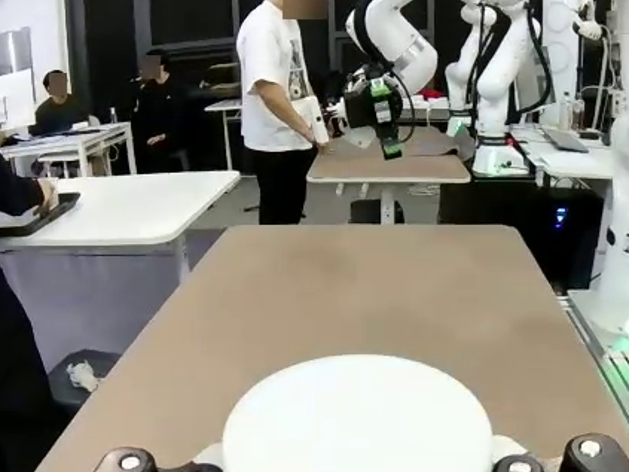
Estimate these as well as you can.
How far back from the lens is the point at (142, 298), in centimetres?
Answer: 277.2
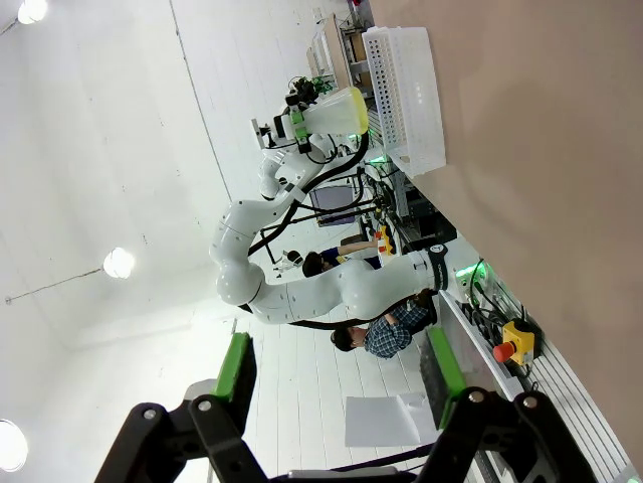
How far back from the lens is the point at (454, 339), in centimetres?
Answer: 118.4
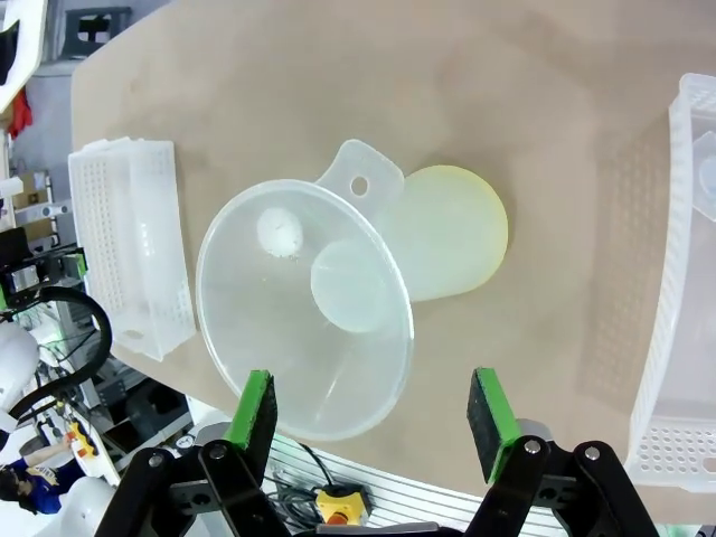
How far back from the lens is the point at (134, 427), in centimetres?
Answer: 197.3
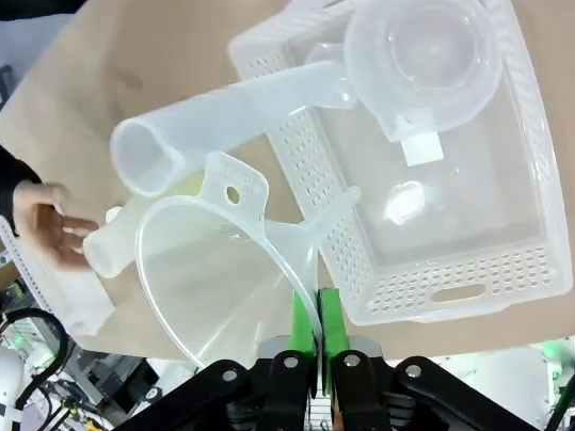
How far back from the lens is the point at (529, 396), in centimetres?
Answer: 48.8
